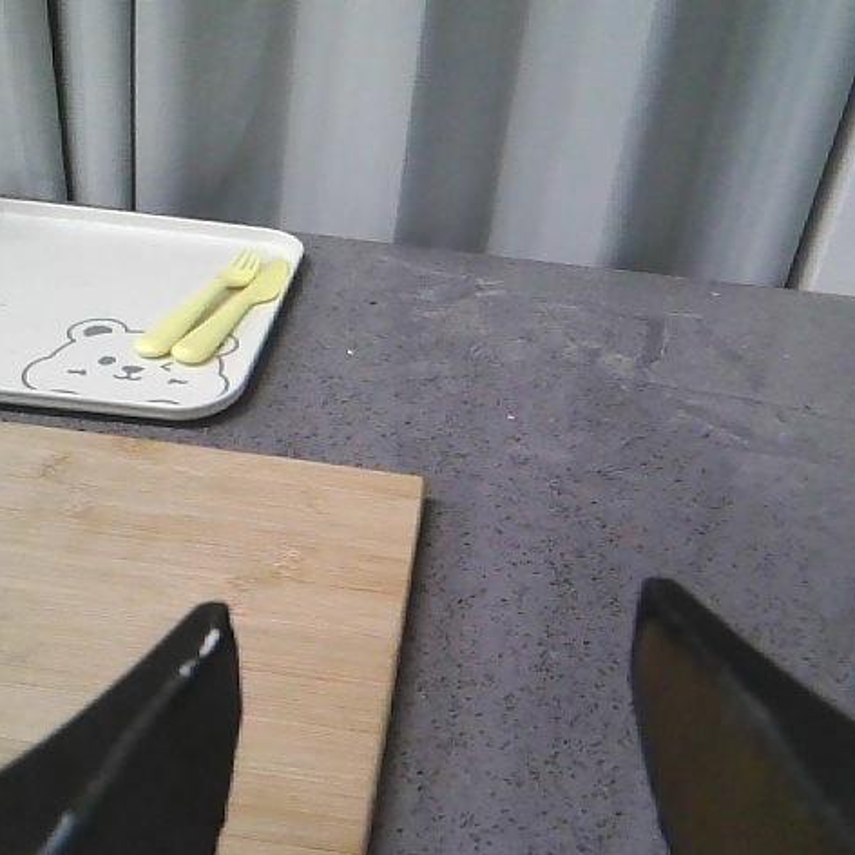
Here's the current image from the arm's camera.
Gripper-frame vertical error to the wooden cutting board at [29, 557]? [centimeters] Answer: down 11.6
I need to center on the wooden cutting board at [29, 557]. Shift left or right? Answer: left
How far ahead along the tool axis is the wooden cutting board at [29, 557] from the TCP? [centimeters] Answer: 22.9
